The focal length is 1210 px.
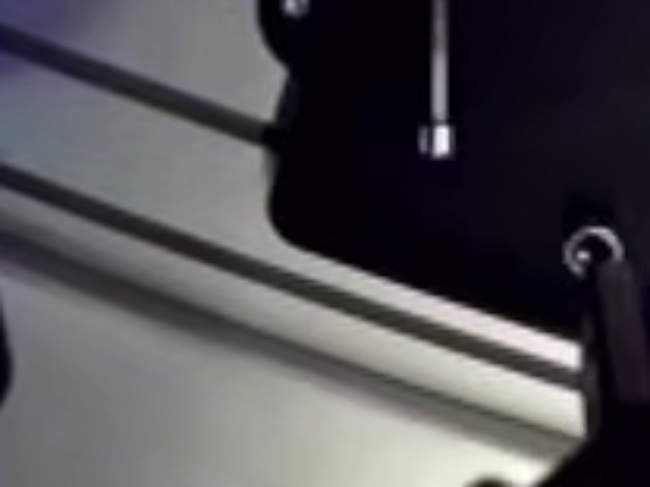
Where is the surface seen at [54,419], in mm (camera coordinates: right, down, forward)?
(-104, 68, 453)

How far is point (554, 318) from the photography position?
39.3cm

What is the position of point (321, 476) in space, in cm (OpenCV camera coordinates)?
(-0.2, 8.6, 44.4)

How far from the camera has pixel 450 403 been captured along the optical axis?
429mm

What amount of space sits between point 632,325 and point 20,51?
12.06 inches

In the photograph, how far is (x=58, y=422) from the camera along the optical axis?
1.484 ft

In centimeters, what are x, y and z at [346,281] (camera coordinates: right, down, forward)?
(0.8, 1.3, 41.6)

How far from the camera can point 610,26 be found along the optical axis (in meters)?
0.36

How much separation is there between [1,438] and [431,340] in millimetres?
176

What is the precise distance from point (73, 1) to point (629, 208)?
19.5 cm

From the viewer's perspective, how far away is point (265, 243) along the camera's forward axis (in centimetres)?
41.6

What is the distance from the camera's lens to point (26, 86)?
40.5 cm

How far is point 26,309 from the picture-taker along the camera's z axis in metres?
0.43

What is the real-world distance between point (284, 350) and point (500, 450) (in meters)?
0.09

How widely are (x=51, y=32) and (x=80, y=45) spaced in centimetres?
1.1

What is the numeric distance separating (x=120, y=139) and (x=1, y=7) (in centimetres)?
6.1

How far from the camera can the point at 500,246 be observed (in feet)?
1.30

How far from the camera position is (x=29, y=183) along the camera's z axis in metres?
0.43
